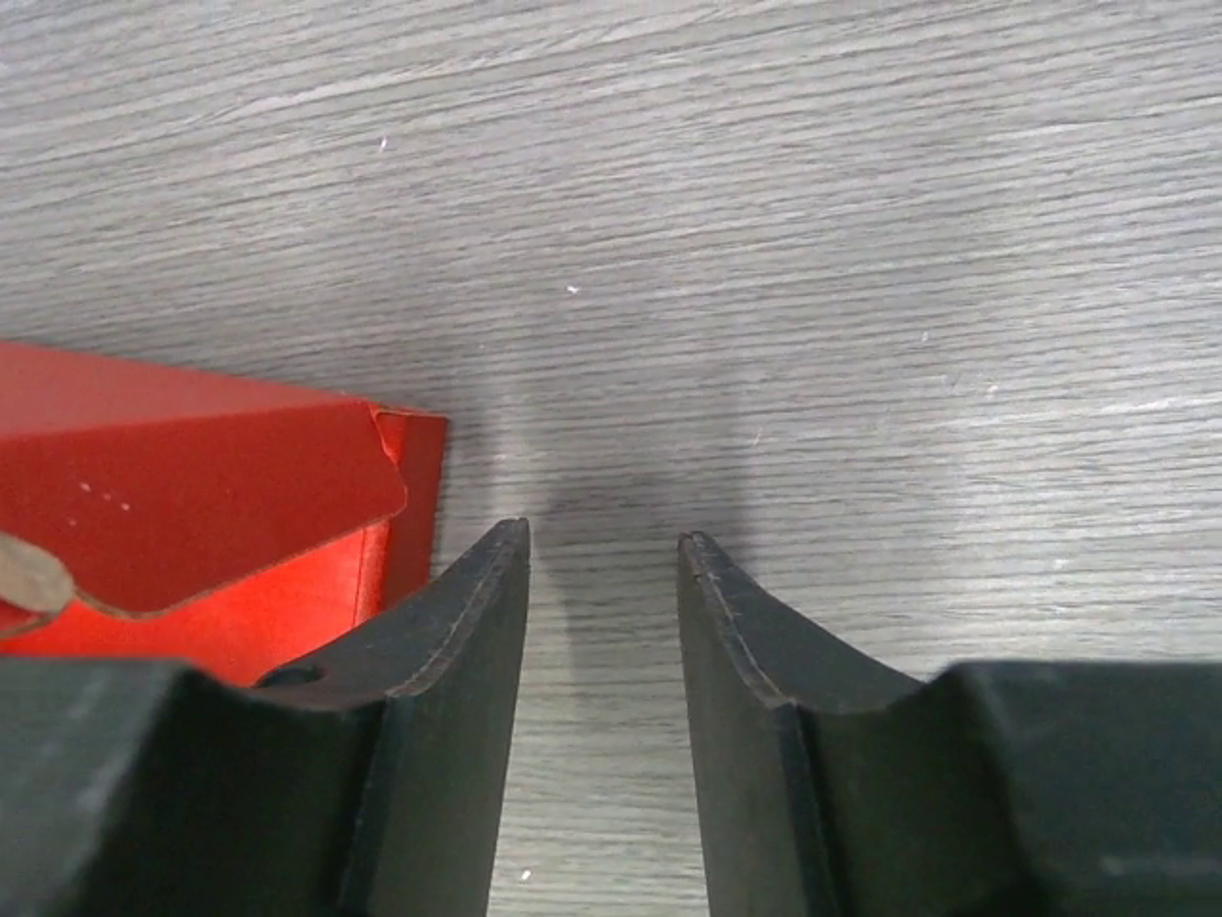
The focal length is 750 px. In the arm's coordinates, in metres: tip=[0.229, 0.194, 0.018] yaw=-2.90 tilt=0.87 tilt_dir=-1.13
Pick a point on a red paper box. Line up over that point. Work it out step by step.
Red paper box: pixel (210, 520)
Spot straight below the gripper: (607, 543)
Gap right in the picture ≈ -0.029 m
Gap up in the picture ≈ 0.011 m
Picture right, in the arm's axes = (cos(yaw), sin(yaw)) = (cos(-2.90), sin(-2.90)) = (-0.971, -0.239)
Picture up, in the arm's axes = (-sin(yaw), cos(yaw)) = (0.239, -0.971)
Move = gap right × picture right + gap up × picture up = -0.029 × (-0.971, -0.239) + 0.011 × (0.239, -0.971) = (0.031, -0.004) m
New position = tip + move = (0.229, 0.194) + (0.031, -0.004) = (0.260, 0.190) m
Distance to move = √(0.031² + (-0.004)²) = 0.031 m
Already lined up (within 0.02 m)? 0.031 ≥ 0.02, so no
